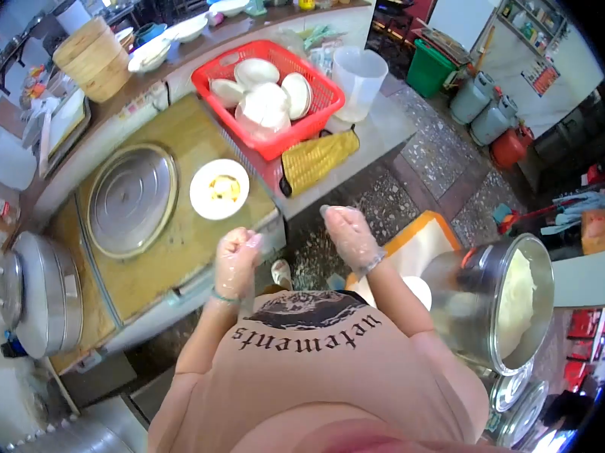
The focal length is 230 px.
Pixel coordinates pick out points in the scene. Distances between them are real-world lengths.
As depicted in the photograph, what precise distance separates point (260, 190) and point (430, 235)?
2.338 ft

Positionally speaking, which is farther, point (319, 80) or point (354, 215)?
point (319, 80)

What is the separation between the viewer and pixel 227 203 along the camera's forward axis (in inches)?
25.36

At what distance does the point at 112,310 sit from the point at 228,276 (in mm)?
627

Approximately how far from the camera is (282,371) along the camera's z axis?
214mm

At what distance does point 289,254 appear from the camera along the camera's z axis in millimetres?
1472

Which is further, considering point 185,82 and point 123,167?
point 185,82

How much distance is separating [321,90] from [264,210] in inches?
19.24

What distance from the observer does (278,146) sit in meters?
0.786

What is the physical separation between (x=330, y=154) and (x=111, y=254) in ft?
2.755

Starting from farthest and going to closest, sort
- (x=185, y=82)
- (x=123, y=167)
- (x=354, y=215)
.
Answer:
(x=185, y=82) > (x=123, y=167) > (x=354, y=215)

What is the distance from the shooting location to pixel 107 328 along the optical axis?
0.532 meters

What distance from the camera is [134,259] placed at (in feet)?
1.952

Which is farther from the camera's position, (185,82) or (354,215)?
(185,82)

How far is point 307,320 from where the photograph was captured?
29.8cm

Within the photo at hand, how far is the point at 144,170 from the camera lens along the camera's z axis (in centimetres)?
63.3

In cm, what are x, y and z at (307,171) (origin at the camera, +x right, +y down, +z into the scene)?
(2.0, -18.5, 77.4)

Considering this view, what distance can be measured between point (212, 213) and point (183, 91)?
60.3 centimetres

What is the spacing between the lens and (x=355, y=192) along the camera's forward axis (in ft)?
5.104

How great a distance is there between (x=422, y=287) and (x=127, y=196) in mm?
1003

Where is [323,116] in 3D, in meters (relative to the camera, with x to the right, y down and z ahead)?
(0.076, -0.377, 0.733)

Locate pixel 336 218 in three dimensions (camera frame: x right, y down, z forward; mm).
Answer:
(52, -13, 350)

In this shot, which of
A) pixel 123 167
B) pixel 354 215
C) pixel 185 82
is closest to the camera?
pixel 354 215
